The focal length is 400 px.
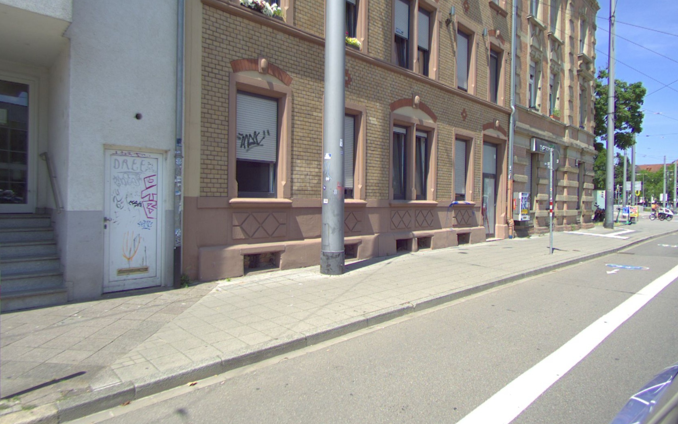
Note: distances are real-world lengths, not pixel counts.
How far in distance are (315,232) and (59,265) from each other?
4.50 m

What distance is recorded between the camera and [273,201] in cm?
749

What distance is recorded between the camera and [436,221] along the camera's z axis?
11.7 meters

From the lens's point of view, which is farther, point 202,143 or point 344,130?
point 344,130

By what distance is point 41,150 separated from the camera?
21.3 feet

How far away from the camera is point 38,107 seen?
254 inches

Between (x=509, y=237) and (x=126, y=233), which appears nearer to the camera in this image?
(x=126, y=233)

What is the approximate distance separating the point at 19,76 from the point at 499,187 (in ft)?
46.4

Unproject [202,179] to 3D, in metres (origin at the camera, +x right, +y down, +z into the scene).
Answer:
(-2.28, -0.53, 6.58)

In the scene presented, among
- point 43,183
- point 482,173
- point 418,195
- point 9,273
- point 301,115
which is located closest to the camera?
point 9,273

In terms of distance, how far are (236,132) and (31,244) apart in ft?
11.3

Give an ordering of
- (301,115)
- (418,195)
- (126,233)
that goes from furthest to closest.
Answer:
1. (418,195)
2. (301,115)
3. (126,233)

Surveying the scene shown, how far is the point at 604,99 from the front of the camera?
26943 millimetres

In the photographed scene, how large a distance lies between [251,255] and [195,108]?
2875 mm

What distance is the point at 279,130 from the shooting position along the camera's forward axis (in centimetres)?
785

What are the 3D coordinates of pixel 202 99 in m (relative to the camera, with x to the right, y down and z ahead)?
(-2.28, -1.81, 6.57)

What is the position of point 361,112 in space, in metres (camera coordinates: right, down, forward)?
(0.51, -2.22, 9.28)

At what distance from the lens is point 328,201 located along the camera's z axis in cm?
743

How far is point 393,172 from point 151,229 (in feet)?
19.6

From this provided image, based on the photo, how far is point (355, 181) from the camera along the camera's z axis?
941 cm

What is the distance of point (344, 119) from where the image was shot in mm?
7534

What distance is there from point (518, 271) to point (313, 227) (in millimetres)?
4278

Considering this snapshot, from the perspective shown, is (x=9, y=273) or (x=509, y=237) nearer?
(x=9, y=273)
